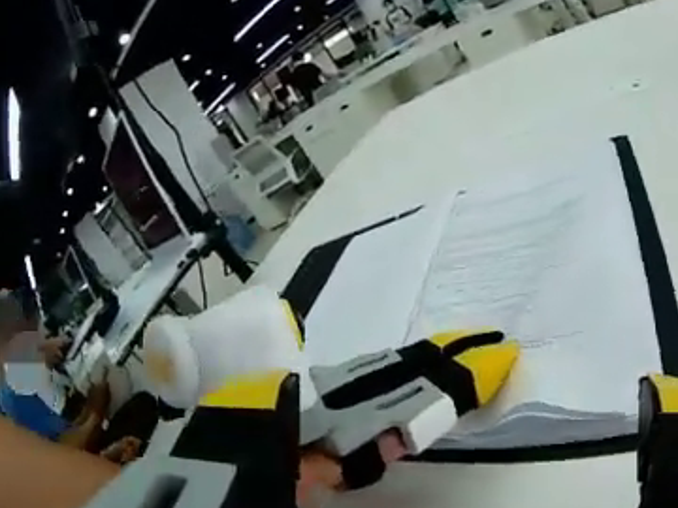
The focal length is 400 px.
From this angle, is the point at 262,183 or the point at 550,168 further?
the point at 262,183

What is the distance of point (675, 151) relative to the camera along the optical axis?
245mm

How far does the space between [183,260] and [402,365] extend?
0.48m

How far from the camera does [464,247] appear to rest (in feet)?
1.14

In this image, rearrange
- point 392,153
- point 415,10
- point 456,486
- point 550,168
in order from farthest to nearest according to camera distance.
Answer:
point 415,10 → point 392,153 → point 550,168 → point 456,486

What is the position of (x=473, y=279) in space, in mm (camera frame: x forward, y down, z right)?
(306, 21, 107)

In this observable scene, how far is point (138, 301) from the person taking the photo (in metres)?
0.68

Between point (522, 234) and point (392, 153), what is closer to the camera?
point (522, 234)

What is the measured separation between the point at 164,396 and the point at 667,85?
21.81 inches

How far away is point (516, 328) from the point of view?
23.5cm

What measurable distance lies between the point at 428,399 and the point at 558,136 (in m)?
0.38

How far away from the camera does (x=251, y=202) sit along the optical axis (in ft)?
12.33

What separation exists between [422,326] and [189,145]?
4.98 m

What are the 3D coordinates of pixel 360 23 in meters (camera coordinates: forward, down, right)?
(5.325, -3.453, 0.137)

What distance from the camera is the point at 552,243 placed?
10.58 inches

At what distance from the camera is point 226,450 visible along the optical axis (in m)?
0.11

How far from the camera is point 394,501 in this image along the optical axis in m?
0.21

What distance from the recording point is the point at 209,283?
2237mm

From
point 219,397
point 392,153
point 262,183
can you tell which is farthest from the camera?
point 262,183

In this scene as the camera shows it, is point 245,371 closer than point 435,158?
Yes

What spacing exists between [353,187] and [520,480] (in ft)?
2.17

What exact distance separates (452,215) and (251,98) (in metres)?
6.07

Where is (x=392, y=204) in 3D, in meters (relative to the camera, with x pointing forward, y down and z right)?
(0.575, -0.073, 0.078)
